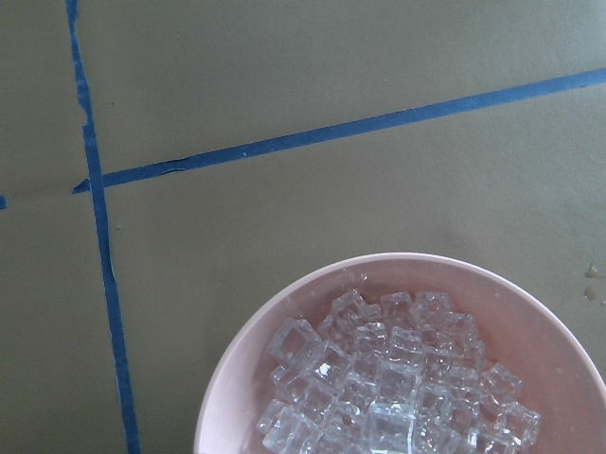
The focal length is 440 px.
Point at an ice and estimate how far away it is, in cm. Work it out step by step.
Position in the image: (295, 340)
Edge pixels: (277, 360), (308, 323)
Size in the image = √((308 − 277)² + (360 − 323)²) = 48 px
Actual size ≈ 3.0 cm
Distance = focal length × actual size ÷ size in the image = 440 × 3.0 ÷ 48 = 27.5 cm
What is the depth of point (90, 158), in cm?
33.3
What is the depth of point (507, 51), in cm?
32.1
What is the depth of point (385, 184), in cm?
31.8
